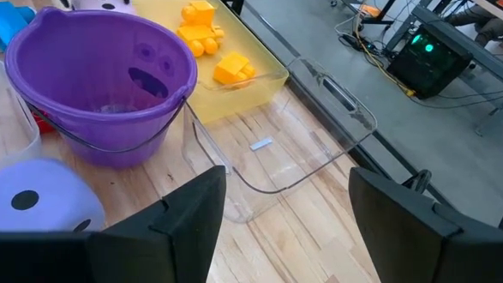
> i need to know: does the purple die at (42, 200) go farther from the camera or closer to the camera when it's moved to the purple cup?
Farther.
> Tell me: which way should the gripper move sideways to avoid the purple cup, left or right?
Right.
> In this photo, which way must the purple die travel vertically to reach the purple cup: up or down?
Up.
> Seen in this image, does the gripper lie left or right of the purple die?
Right.
